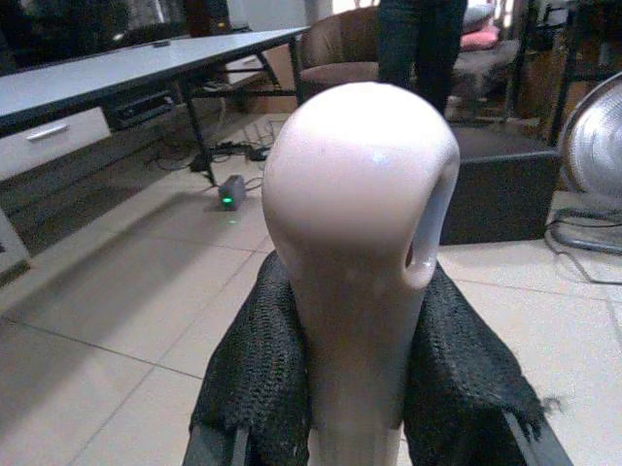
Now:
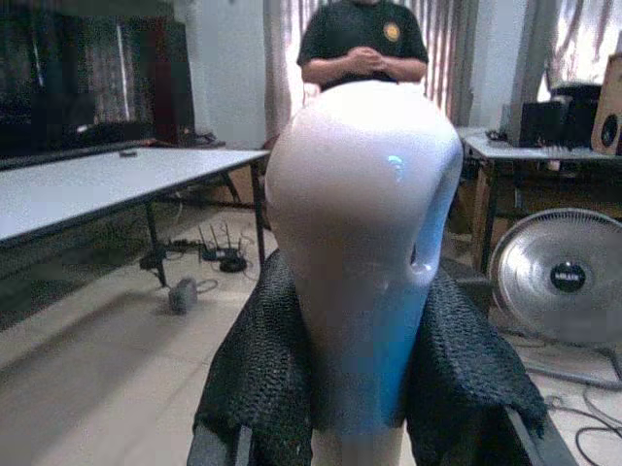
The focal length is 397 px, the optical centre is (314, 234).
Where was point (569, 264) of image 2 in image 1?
out of view
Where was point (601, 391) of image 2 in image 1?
out of view
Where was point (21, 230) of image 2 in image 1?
[60, 104]
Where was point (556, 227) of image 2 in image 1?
out of view
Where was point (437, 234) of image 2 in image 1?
on the gripper
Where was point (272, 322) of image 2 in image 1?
on the gripper
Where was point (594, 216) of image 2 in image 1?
out of view
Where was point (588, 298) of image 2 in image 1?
out of view
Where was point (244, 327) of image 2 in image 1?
on the gripper
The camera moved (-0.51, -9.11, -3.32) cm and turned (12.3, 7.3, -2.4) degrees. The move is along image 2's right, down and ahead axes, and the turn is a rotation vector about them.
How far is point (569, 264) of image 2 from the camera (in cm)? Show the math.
Match in image 1: out of view, so can't triangulate
Depth ~ 110.3 cm
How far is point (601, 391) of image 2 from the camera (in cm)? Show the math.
Match in image 1: out of view, so can't triangulate
Depth ~ 106.8 cm
